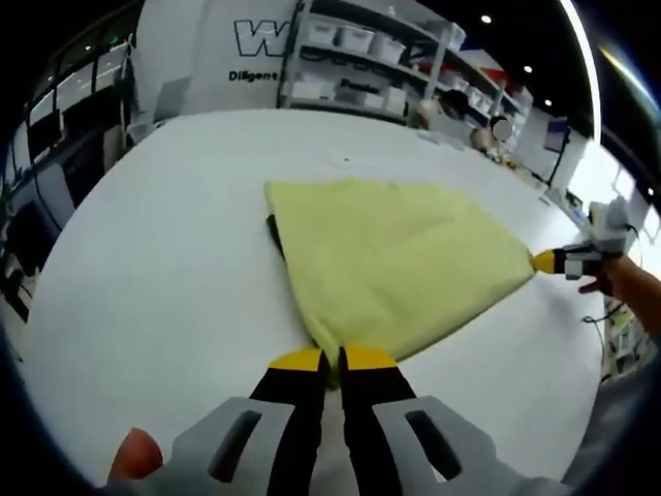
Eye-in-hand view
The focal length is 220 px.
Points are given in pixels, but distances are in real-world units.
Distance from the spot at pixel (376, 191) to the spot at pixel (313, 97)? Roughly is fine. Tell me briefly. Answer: 1886 millimetres
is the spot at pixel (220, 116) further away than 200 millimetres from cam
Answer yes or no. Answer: yes
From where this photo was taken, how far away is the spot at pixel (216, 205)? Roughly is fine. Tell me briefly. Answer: 209 millimetres, roughly.
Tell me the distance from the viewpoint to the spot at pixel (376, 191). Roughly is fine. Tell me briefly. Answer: It's roughly 268 millimetres from the lens.
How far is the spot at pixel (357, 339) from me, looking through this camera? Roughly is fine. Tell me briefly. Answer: 122 millimetres from the camera.
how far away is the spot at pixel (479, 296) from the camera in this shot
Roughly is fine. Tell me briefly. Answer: Somewhere near 163 millimetres.
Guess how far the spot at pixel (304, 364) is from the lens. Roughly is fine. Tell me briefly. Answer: That's 86 millimetres.
